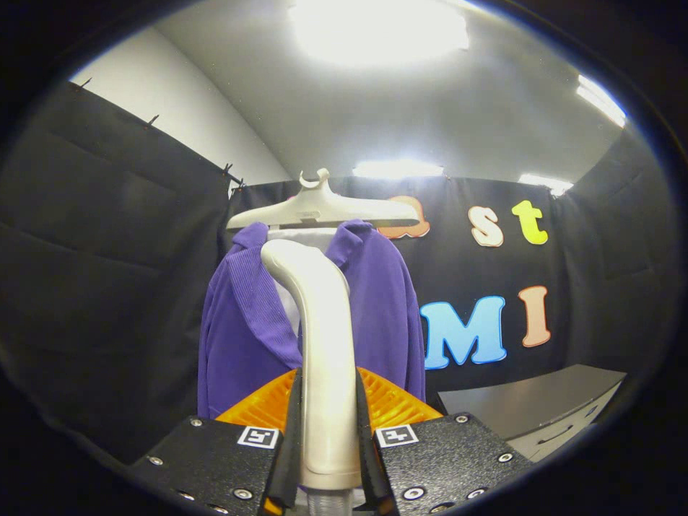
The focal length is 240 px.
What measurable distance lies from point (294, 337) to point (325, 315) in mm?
215

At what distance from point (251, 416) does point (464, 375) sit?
912 mm

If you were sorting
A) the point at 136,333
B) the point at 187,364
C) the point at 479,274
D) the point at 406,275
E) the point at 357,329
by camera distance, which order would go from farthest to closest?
the point at 479,274, the point at 187,364, the point at 136,333, the point at 406,275, the point at 357,329

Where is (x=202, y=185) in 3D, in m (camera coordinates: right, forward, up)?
(-0.698, 0.983, 0.426)

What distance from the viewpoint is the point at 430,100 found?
1.692 m

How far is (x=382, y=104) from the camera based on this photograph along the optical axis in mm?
1851

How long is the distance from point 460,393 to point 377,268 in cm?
49.3

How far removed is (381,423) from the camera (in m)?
0.074

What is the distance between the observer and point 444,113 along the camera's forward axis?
183.4 centimetres

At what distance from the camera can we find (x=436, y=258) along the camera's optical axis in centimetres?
93.0

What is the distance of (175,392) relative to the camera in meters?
0.589

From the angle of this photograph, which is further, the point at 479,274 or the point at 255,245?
the point at 479,274

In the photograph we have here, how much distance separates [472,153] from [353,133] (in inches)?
59.36

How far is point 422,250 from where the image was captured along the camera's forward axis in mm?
955

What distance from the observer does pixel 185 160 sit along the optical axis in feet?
2.825

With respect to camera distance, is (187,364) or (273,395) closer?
(273,395)

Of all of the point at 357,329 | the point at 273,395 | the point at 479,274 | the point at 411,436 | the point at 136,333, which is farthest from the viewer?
the point at 479,274

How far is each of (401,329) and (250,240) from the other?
0.934 ft

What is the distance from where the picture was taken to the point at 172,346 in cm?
66.3

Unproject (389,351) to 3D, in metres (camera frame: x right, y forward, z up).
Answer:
(0.065, 0.302, -0.149)

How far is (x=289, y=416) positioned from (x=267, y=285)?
11.48 inches

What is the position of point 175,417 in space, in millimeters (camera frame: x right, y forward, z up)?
(-654, 530, -723)

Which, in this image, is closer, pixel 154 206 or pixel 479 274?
pixel 154 206
